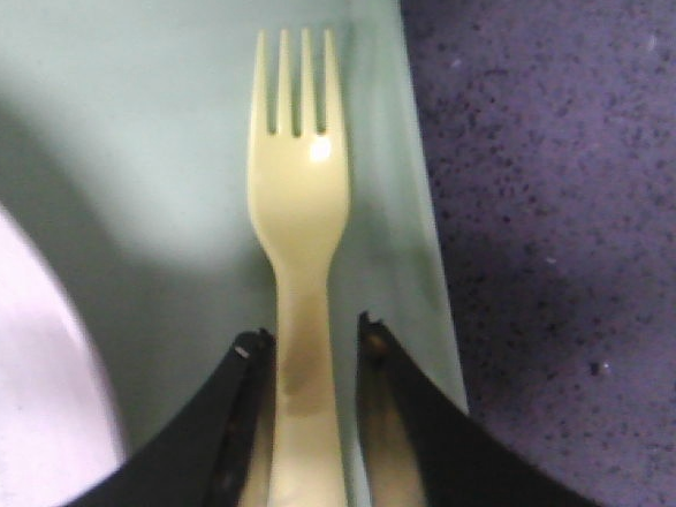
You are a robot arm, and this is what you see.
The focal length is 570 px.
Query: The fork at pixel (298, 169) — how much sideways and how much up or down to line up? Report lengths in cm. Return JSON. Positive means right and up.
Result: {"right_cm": -0.4, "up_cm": 3.3}
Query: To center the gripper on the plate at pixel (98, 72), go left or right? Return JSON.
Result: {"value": "left"}
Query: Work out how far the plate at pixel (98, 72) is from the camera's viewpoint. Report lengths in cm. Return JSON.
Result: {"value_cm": 14.1}
